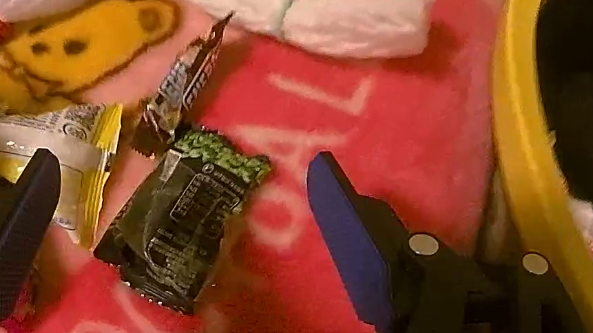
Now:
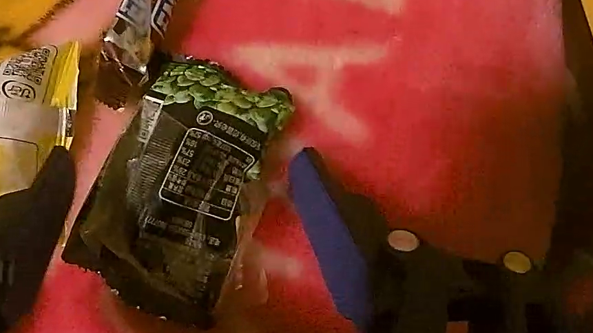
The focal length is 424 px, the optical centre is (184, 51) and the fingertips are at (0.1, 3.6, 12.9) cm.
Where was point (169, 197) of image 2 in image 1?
[176, 218]
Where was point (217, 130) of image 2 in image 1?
[215, 177]
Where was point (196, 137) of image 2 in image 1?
[200, 180]
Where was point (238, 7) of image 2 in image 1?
[244, 96]
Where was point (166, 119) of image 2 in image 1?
[182, 166]
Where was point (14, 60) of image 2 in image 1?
[73, 109]
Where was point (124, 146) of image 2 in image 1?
[150, 181]
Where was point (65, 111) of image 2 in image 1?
[106, 153]
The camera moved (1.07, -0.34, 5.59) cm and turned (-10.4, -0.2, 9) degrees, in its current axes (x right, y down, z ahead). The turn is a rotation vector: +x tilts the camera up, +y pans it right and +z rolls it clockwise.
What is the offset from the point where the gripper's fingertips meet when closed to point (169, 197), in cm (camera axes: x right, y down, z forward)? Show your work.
In image 1: (176, 218)
Lens distortion: too large to triangulate
Depth by eye ≈ 10.5 cm
Right of the camera ≈ -0.4 cm
Down from the camera ≈ 3.8 cm
Offset = (right, down, depth) - fingertips = (-0.4, 3.8, 10.5) - (0.1, 3.6, 12.9) = (-0.5, 0.2, -2.4) cm
Between the fingers? yes
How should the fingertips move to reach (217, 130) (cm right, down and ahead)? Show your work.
In image 1: (215, 177)
Lens distortion: too large to triangulate
Depth by eye ≈ 11.1 cm
Right of the camera = (x - centre x) · depth / focal length = (217 - 184) · 11.1 / 424 = 0.9 cm
Down from the camera = (y - centre y) · depth / focal length = (130 - 51) · 11.1 / 424 = 2.1 cm
Offset = (right, down, depth) - fingertips = (0.9, 2.1, 11.1) - (0.1, 3.6, 12.9) = (0.8, -1.5, -1.8) cm
Between the fingers? no
